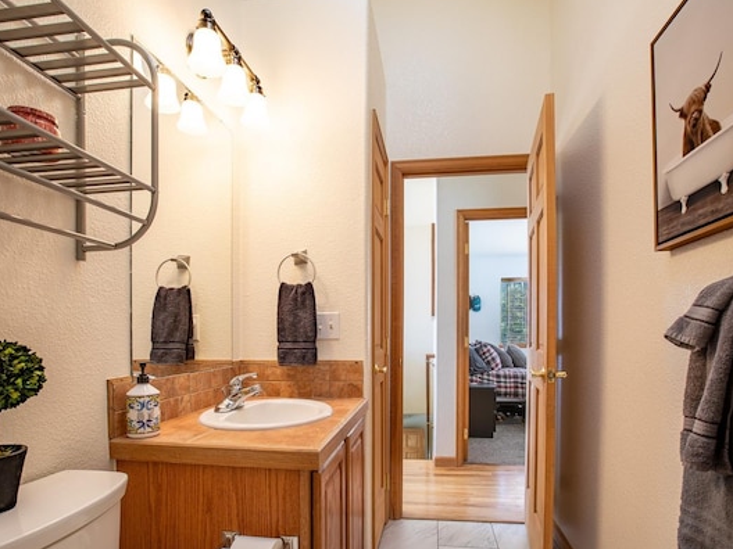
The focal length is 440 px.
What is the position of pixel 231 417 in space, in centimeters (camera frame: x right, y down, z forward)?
(-47, 50, 151)

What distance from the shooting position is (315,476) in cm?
114

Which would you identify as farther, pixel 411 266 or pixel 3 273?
pixel 411 266

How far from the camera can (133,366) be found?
1296mm

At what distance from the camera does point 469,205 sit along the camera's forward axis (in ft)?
11.6

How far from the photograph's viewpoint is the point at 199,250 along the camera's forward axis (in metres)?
1.70

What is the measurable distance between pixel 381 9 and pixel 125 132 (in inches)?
84.5

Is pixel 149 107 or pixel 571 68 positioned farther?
pixel 571 68

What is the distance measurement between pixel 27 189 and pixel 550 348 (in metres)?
1.81

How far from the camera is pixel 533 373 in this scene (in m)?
2.02

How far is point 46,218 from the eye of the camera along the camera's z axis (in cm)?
102

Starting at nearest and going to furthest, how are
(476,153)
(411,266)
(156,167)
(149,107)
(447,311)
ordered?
1. (156,167)
2. (149,107)
3. (476,153)
4. (447,311)
5. (411,266)

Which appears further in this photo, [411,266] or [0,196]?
[411,266]

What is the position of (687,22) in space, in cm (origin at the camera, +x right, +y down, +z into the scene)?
(84, -66, 114)

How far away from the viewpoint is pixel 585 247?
6.58ft

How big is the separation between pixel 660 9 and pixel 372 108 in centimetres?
112

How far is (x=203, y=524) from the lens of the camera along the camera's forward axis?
1172 millimetres

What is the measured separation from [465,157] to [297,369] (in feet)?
5.47

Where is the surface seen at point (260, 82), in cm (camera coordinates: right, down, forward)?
(-48, -86, 198)

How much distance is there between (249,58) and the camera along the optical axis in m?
2.04

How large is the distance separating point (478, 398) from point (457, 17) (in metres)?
3.19

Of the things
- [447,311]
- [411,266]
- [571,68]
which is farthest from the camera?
[411,266]

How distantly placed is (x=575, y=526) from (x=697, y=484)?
1.46 metres
